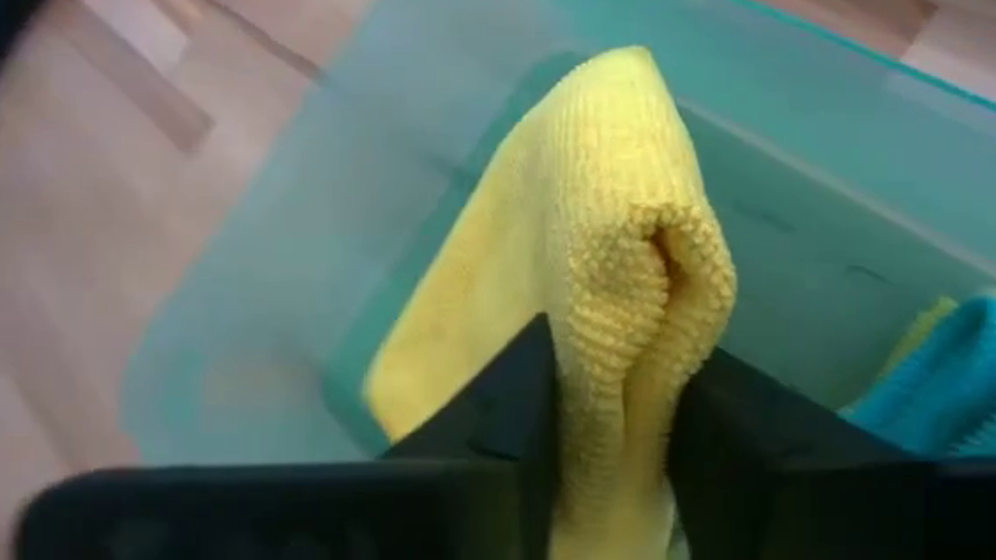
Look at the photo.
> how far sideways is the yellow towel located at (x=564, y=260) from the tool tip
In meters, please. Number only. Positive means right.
-0.010
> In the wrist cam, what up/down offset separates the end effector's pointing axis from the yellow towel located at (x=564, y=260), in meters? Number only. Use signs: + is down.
-0.025
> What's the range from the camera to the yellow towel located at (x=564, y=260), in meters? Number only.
0.080
